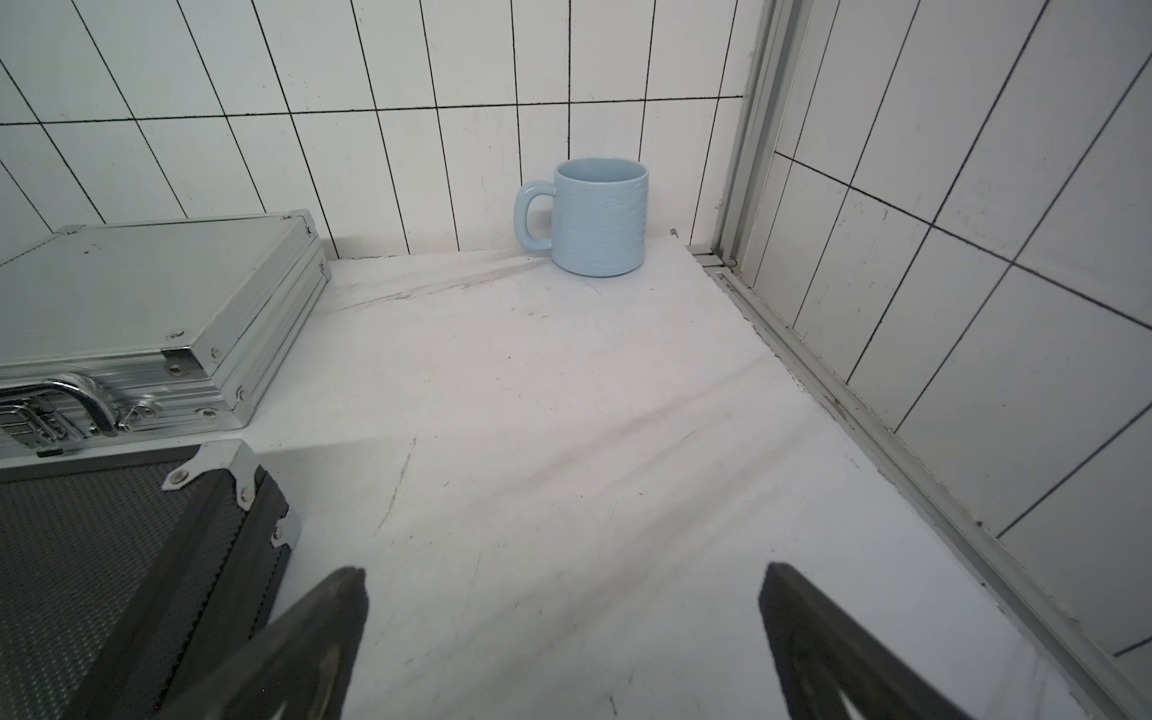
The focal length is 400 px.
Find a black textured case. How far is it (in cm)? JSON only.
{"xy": [93, 549], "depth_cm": 13.6}
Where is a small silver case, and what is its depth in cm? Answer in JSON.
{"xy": [144, 293], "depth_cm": 26.7}
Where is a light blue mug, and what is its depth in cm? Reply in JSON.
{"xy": [601, 214], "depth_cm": 37.4}
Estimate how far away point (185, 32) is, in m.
0.335
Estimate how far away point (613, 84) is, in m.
0.396
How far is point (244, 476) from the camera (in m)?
0.170
